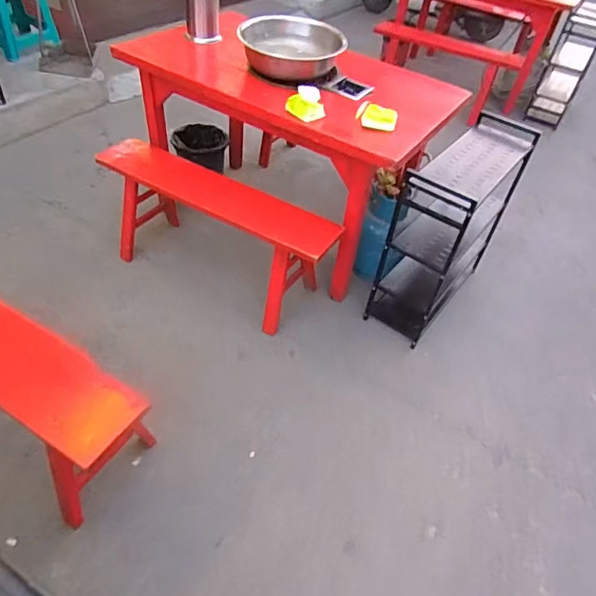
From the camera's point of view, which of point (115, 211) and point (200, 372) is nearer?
point (200, 372)

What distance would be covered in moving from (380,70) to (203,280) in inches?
40.12

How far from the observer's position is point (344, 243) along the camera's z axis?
5.601 feet

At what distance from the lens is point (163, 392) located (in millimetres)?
1583

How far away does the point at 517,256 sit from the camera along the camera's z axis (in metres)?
2.249

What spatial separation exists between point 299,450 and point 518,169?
4.016 ft

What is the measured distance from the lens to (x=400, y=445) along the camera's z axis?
1492 millimetres

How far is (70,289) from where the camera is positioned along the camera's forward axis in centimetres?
183.2

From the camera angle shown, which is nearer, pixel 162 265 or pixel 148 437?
pixel 148 437

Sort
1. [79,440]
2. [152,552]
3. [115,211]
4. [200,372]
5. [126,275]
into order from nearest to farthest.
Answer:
[79,440] → [152,552] → [200,372] → [126,275] → [115,211]

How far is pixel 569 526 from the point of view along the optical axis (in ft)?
4.492

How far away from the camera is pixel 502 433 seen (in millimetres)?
1563

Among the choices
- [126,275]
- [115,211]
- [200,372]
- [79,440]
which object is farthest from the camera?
[115,211]

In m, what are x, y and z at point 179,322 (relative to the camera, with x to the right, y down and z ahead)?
(-0.441, 0.092, 1.782)

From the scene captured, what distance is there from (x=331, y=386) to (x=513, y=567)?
71.2cm

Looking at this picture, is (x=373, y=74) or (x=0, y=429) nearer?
(x=0, y=429)

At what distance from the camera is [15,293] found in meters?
1.784

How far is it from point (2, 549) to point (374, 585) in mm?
949

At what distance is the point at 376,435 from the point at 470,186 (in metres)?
0.840

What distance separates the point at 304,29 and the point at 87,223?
1188 millimetres

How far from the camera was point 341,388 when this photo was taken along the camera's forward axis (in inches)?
63.28

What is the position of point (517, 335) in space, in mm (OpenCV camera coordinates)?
(833, 143, 1831)

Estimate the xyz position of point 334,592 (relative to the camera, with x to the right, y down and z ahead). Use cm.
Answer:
(9.4, 75.2, 122.0)
